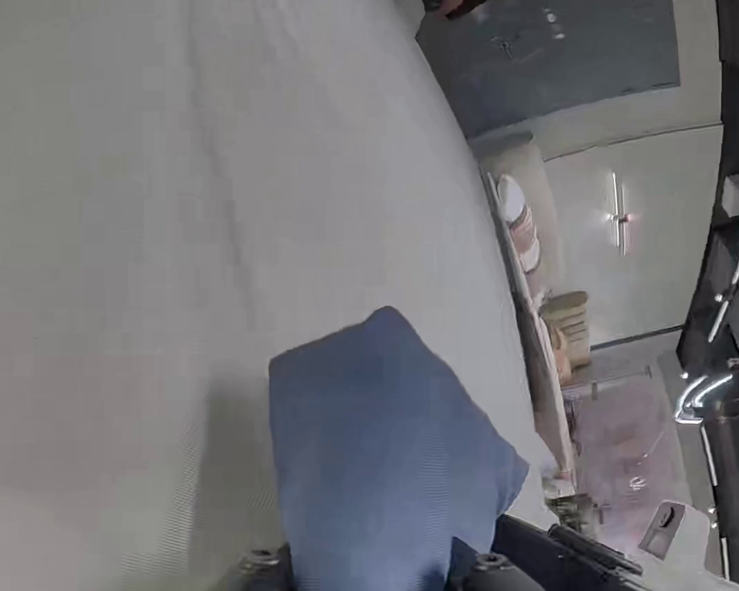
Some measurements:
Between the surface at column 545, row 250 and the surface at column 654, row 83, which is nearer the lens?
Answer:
the surface at column 654, row 83
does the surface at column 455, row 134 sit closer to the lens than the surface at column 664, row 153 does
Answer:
yes
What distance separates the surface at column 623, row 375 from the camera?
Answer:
20.0 feet
